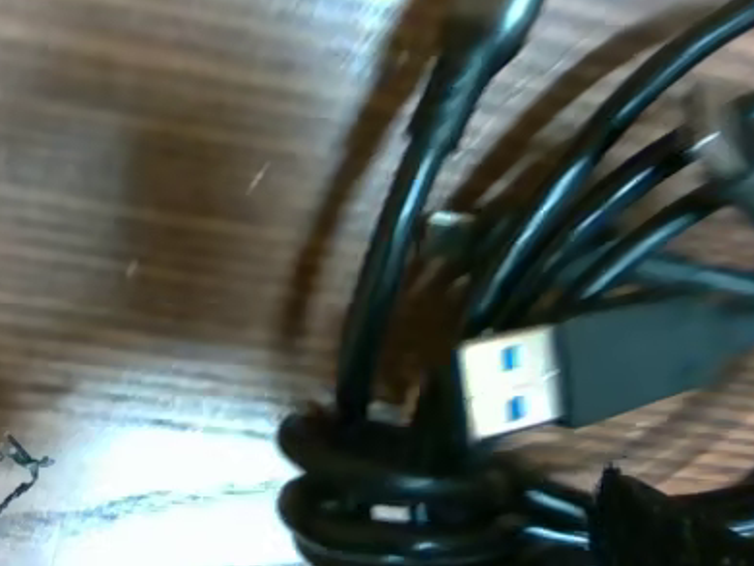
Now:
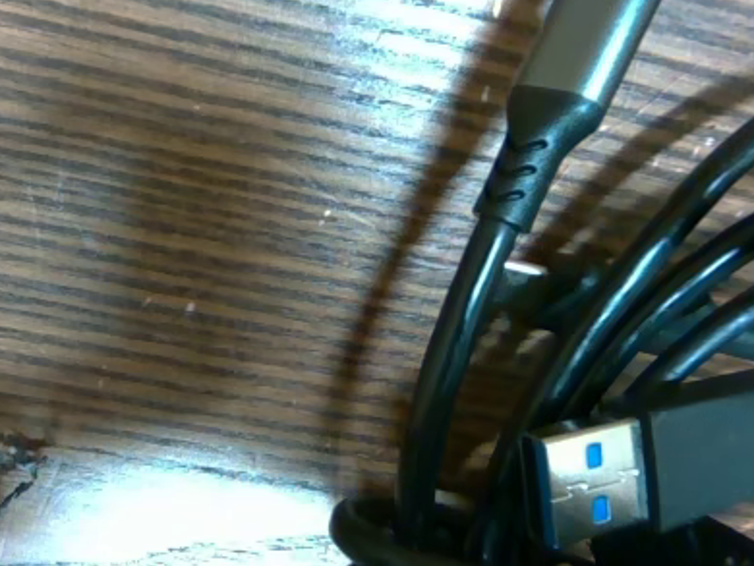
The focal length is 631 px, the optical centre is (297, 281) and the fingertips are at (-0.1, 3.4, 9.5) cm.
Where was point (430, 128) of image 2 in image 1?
[352, 91]
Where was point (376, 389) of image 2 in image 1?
[316, 343]
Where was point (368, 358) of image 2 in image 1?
[306, 314]
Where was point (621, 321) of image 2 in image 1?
[544, 240]
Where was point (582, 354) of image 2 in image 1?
[508, 269]
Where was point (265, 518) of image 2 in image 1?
[222, 466]
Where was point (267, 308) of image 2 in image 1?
[208, 271]
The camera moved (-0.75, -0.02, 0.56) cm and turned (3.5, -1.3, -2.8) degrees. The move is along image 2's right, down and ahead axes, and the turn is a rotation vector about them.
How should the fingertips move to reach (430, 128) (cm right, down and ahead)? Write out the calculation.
In image 1: (352, 91)
Lens distortion: small
Without the rotation = (352, 91) rotated by (-3.5, 1.3, 2.8) degrees = (374, 135)
Shift in x = 374 − 430 = -56 px
Pixels from centre = 374 − 297 = 77 px
Depth = (focal length × move right − pixels from centre × move ahead) ÷ shift = (631 × (-0.75) − 77 × 0.56) ÷ (-56) = (-473.25 − 43.12) ÷ (-56) = -516.37 ÷ (-56) = 9.2 cm
Right of the camera = (x − centre x) × depth ÷ focal length = (430 − 297) × 9.2 ÷ 631 = 1.9 cm
Down from the camera = (y − centre y) × depth ÷ focal length = (128 − 281) × 9.2 ÷ 631 = -2.2 cm
Offset = (right, down, depth) − fingertips = (1.9, -2.2, 9.2) − (-0.1, 3.4, 9.5) = (2.0, -5.6, -0.3) cm
Between the fingers? no
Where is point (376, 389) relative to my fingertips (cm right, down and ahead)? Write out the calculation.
In image 1: (316, 343)
Lens distortion: small
Without the rotation = (316, 343) rotated by (-3.5, 1.3, 2.8) degrees = (327, 383)
Shift in x = 327 − 376 = -49 px
Pixels from centre = 327 − 297 = 30 px
Depth = (focal length × move right − pixels from centre × move ahead) ÷ shift = (631 × (-0.75) − 30 × 0.56) ÷ (-49) = (-473.25 − 16.8) ÷ (-49) = -490.05 ÷ (-49) = 10.0 cm
Right of the camera = (x − centre x) × depth ÷ focal length = (376 − 297) × 10.0 ÷ 631 = 1.3 cm
Down from the camera = (y − centre y) × depth ÷ focal length = (389 − 281) × 10.0 ÷ 631 = 1.7 cm
Offset = (right, down, depth) − fingertips = (1.3, 1.7, 10.0) − (-0.1, 3.4, 9.5) = (1.4, -1.7, 0.5) cm
Between the fingers? maybe
